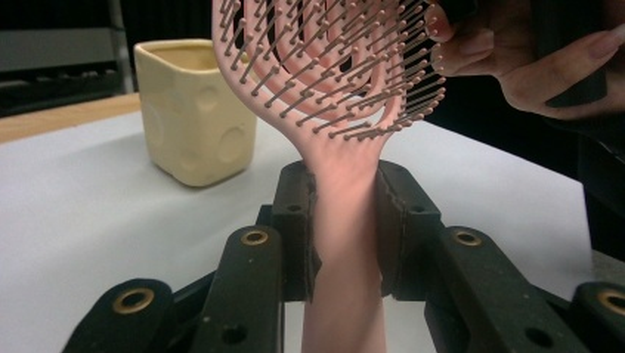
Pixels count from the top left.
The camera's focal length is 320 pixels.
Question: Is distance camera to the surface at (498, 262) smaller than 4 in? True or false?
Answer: true

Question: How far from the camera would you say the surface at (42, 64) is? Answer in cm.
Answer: 140 cm

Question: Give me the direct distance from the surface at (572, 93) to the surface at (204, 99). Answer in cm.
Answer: 23 cm

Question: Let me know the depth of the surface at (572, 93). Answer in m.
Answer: 0.15 m

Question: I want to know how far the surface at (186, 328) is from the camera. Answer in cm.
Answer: 6 cm

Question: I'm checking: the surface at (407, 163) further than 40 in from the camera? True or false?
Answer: false

